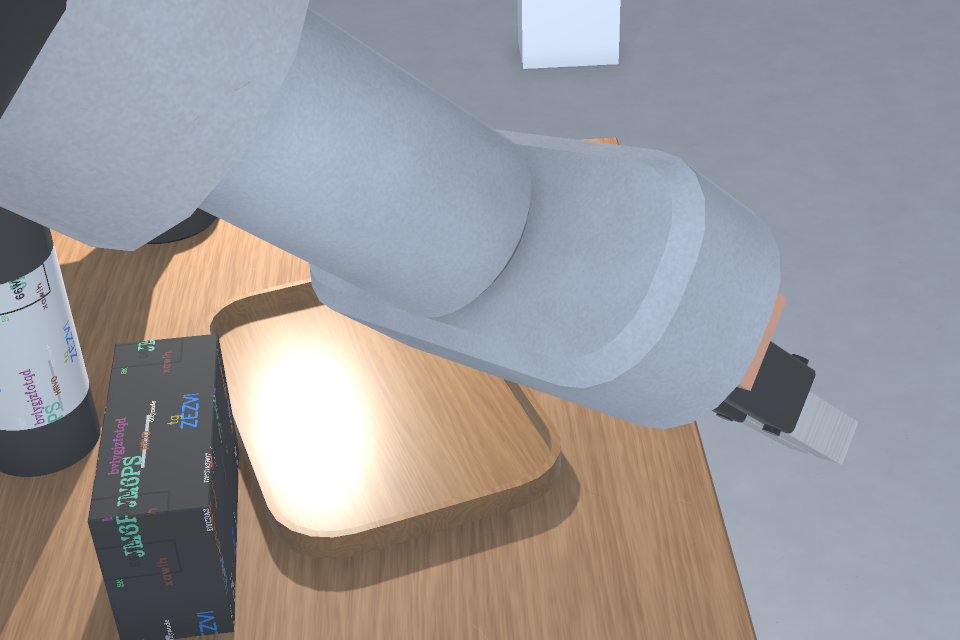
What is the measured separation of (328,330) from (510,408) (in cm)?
16.6

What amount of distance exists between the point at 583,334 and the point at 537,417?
0.65 metres

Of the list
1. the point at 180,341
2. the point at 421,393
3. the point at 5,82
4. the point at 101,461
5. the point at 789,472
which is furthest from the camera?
the point at 789,472

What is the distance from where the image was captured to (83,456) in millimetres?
902

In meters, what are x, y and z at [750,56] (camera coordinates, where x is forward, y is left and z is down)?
(2.809, -0.564, -0.549)

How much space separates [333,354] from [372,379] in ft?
0.14

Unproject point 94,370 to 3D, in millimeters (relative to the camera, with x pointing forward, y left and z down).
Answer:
(981, 281, 37)

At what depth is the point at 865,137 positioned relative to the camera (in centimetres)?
250.5

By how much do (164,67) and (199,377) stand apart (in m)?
0.62

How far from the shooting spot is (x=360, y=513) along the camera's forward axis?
2.773ft

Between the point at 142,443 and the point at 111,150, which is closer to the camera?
the point at 111,150

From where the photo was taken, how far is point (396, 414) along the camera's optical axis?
36.38 inches

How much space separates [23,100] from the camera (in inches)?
7.67

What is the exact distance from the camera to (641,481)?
2.839 ft

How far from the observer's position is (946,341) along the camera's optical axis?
198.5 centimetres

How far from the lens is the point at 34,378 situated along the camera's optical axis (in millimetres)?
848

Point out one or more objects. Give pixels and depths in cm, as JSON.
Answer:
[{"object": "box", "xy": [167, 491], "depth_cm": 72.7}]

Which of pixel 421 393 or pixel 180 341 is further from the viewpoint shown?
pixel 421 393
